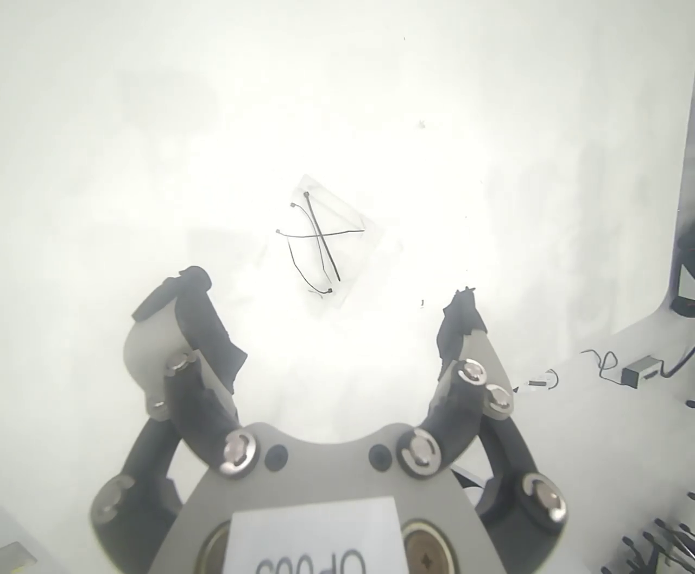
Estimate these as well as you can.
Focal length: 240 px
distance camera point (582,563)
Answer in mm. approx. 2076mm
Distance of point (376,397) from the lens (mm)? approx. 328mm
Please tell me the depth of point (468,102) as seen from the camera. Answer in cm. approx. 28.1cm
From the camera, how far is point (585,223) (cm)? approx. 37.0cm
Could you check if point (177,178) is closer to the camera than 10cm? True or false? false
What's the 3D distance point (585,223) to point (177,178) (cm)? approx. 54.6cm
